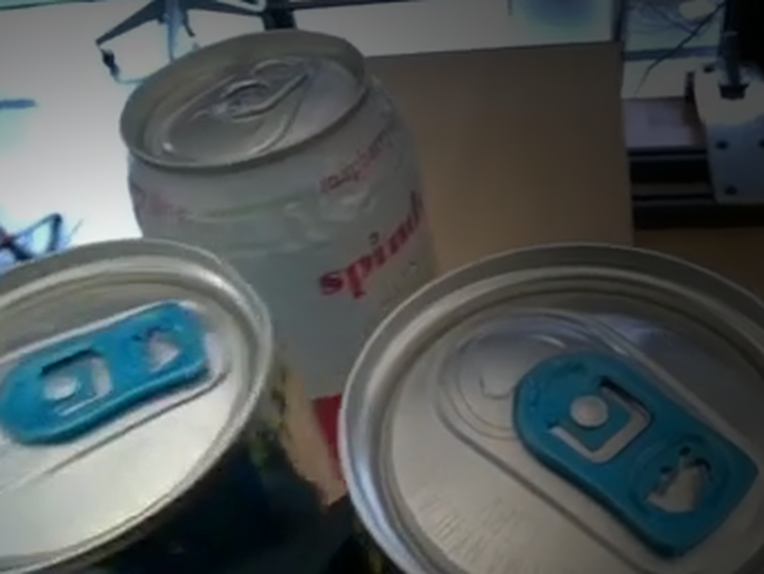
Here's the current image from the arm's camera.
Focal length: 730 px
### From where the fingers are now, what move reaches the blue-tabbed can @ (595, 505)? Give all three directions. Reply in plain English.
To get to the blue-tabbed can @ (595, 505): 0.1 inches right, 0.6 inches up and 1.0 inches back.

